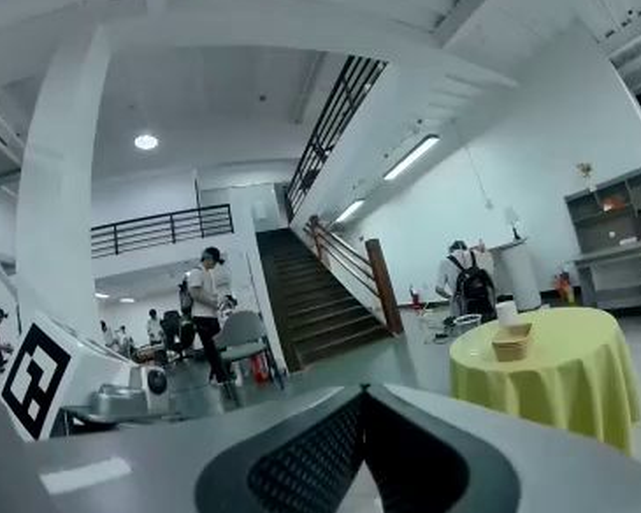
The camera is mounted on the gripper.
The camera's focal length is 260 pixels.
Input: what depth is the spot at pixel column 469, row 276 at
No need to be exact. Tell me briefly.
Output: In camera coordinates, the spot at pixel column 469, row 276 has a depth of 80 inches.
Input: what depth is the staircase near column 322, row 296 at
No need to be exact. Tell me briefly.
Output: In camera coordinates, the staircase near column 322, row 296 has a depth of 162 inches.
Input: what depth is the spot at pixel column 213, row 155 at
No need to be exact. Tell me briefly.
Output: In camera coordinates, the spot at pixel column 213, row 155 has a depth of 253 inches.
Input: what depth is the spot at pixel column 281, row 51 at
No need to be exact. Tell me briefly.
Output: In camera coordinates, the spot at pixel column 281, row 51 has a depth of 180 inches.
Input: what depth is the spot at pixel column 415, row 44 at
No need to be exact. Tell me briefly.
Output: In camera coordinates, the spot at pixel column 415, row 44 has a depth of 60 inches.
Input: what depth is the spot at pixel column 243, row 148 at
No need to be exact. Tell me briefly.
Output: In camera coordinates, the spot at pixel column 243, row 148 has a depth of 261 inches.
